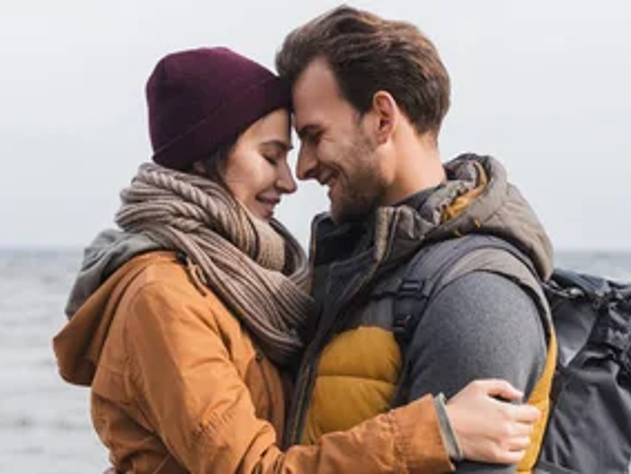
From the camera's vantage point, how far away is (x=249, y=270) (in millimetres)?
3090

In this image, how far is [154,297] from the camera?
9.64 feet

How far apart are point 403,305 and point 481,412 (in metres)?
0.24

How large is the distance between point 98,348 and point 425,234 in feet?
2.18

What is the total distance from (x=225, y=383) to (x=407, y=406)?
1.09ft

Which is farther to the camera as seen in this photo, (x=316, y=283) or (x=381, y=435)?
(x=316, y=283)

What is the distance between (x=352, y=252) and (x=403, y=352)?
44 cm

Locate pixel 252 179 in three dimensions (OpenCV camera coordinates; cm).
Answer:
(-12, -11, 318)

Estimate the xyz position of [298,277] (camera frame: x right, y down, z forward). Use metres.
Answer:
(-0.03, 0.08, 3.24)

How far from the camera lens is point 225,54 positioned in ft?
10.7

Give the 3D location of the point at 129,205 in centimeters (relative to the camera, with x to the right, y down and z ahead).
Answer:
(-36, -6, 320)

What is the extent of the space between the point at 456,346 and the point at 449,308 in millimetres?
65

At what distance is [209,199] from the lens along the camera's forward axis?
3.10 m

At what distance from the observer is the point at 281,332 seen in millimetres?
3095

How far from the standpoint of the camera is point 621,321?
303cm

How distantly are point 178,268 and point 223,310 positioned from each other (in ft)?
0.38

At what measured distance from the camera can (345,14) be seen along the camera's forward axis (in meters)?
3.08

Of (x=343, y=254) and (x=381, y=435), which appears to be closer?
(x=381, y=435)

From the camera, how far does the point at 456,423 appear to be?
279cm

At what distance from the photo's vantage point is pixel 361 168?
311cm
